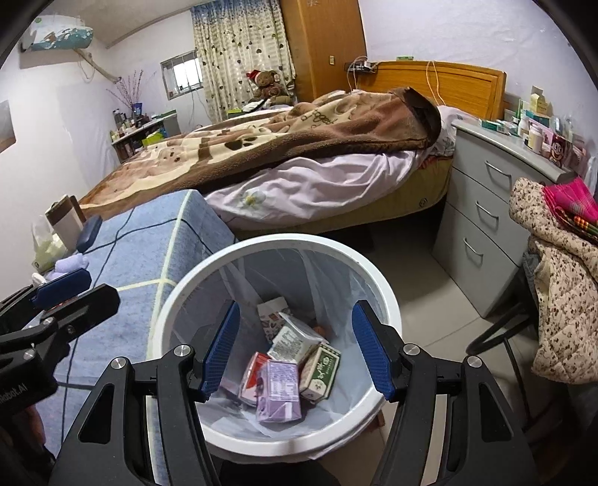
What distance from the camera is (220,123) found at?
1446 mm

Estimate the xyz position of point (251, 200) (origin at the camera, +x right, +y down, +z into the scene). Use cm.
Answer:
(-10.5, -11.8, 56.4)

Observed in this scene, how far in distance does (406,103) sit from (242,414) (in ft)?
2.951

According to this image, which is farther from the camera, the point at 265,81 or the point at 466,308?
the point at 265,81

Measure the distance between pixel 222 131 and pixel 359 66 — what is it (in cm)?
117.1

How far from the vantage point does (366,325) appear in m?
0.094

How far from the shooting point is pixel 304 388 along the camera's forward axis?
0.213 metres

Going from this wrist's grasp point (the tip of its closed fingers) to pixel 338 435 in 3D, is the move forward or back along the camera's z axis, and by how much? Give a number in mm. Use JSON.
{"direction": "back", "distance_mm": 19}

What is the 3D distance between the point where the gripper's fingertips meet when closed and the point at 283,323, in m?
0.195

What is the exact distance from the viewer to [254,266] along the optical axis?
290 millimetres

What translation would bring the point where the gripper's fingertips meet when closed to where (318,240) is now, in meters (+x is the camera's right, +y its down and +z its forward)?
(0.027, -0.045, 0.132)

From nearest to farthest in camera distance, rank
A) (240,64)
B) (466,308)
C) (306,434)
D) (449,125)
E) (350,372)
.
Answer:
(306,434) → (350,372) → (449,125) → (466,308) → (240,64)

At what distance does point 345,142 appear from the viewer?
1.984 ft

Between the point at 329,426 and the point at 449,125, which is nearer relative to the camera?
the point at 329,426

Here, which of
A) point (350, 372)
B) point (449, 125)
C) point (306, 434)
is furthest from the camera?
point (449, 125)

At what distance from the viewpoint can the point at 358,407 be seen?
125 millimetres

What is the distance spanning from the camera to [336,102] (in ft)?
2.654

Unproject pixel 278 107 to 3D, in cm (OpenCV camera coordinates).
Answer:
(-14.9, -137.4, 196.0)

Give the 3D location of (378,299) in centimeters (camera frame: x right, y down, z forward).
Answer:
(7.9, 4.8, 20.1)

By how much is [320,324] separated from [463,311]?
647mm

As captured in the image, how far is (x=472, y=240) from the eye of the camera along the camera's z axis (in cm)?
58.8

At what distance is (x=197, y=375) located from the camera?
6.5cm

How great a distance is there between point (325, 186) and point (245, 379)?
0.470m

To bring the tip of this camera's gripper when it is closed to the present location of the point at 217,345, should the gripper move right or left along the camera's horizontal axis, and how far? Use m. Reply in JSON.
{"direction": "left", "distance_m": 0.031}

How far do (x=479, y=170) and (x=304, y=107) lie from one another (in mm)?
784

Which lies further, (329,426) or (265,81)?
(265,81)

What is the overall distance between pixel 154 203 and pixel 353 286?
455 millimetres
